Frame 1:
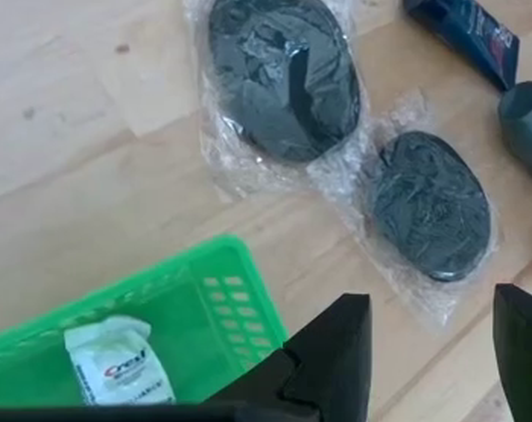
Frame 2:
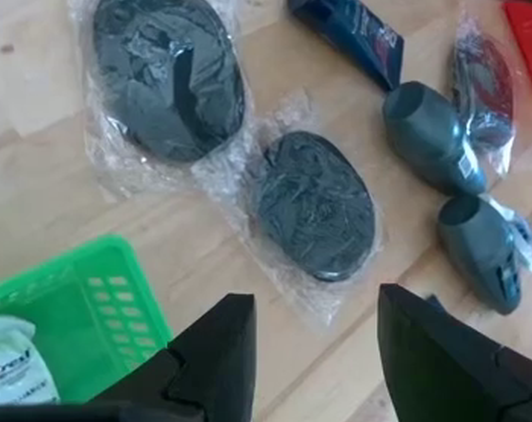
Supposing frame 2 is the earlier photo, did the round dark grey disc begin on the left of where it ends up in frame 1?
Yes.

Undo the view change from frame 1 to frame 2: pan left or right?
Left.

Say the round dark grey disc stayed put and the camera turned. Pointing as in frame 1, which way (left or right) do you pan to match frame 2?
Right.

